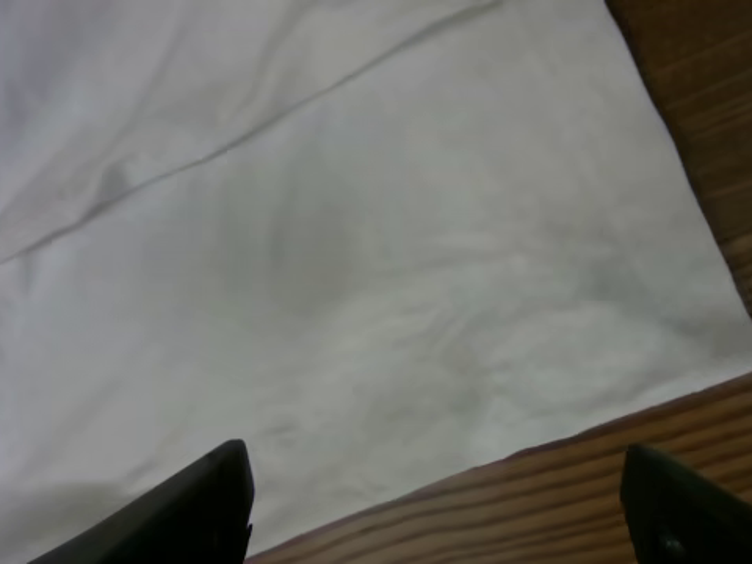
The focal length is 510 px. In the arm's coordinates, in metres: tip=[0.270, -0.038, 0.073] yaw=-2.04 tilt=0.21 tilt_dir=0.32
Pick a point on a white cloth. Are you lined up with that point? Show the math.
White cloth: pixel (398, 282)
Going straight down, the gripper lands at: (486, 314)
Error right in the picture: about -0.031 m
Error up in the picture: about 0.010 m
Picture right, in the arm's axes = (cos(yaw), sin(yaw)) = (cos(-2.04), sin(-2.04)) = (-0.452, -0.892)
Picture up, in the arm's axes = (-sin(yaw), cos(yaw)) = (0.892, -0.452)
Move = error right * picture right + error up * picture up = -0.031 * (-0.452, -0.892) + 0.010 * (0.892, -0.452) = (0.023, 0.023) m
New position = tip + move = (0.270, -0.038) + (0.023, 0.023) = (0.293, -0.015) m
Distance to move = sqrt(0.023^2 + 0.023^2) = 0.033 m
Lined up (within 0.02 m)? 0.033 >= 0.02, so no
